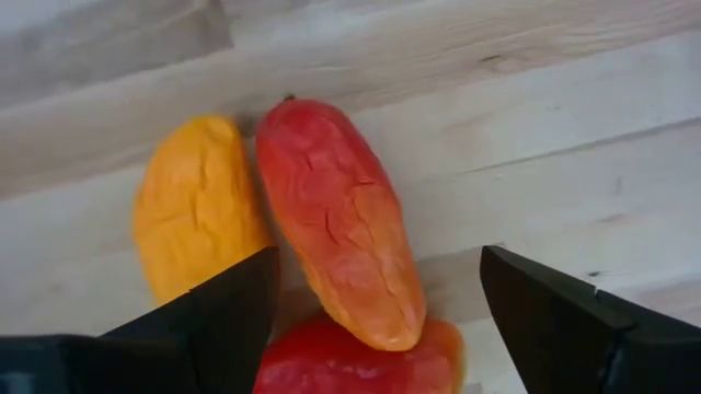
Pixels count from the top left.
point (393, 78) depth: 18.3 centimeters
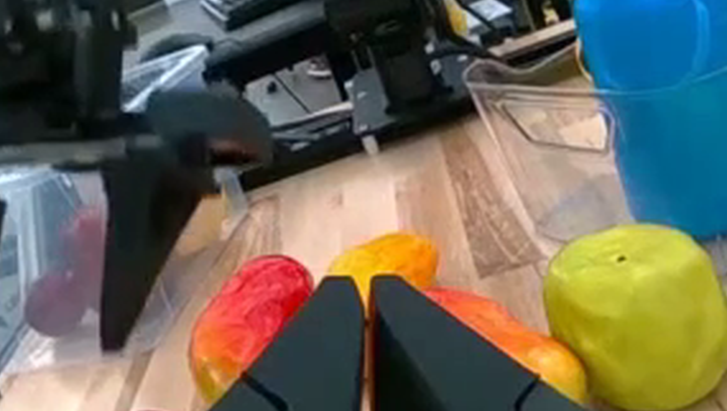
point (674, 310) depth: 31.8 centimeters
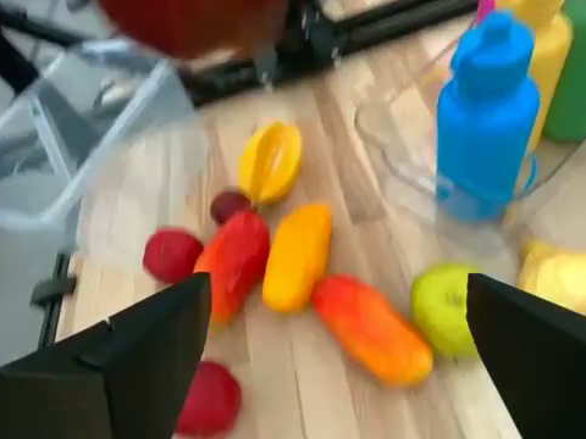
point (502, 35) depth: 25.1 centimeters
